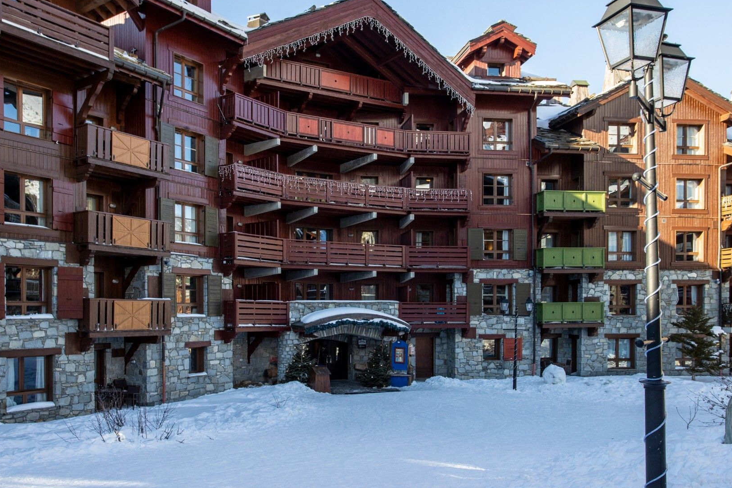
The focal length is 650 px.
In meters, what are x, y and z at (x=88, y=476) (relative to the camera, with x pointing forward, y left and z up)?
(13.01, 5.42, -4.53)

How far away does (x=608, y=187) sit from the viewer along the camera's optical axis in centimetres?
3470

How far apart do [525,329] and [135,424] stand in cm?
2115

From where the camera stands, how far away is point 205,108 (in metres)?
26.3

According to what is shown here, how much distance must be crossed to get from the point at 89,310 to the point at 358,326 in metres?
11.6

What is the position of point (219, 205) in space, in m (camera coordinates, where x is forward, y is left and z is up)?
(26.72, 5.94, 1.56)

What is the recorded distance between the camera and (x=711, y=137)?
117ft

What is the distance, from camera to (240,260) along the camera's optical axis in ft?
86.2

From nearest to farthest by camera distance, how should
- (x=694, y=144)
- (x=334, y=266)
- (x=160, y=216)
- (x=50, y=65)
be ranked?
(x=50, y=65), (x=160, y=216), (x=334, y=266), (x=694, y=144)

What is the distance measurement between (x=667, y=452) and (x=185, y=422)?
12681 mm

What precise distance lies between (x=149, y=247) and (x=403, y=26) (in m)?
16.3

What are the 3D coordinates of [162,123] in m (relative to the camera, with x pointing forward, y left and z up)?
(24.09, 7.47, 4.41)

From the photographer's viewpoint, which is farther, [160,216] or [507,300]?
[507,300]

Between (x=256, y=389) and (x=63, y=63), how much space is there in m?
13.4

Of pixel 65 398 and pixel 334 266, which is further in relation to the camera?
pixel 334 266

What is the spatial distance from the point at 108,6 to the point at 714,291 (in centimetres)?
3247

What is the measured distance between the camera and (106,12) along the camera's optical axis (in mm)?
22711

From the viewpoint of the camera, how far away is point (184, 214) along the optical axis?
2543 cm

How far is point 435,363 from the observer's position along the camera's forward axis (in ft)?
108

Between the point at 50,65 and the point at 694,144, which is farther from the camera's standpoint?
the point at 694,144

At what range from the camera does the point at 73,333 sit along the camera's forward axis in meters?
20.5

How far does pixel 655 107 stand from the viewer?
8.17 metres

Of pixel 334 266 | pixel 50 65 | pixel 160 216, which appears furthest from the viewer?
pixel 334 266
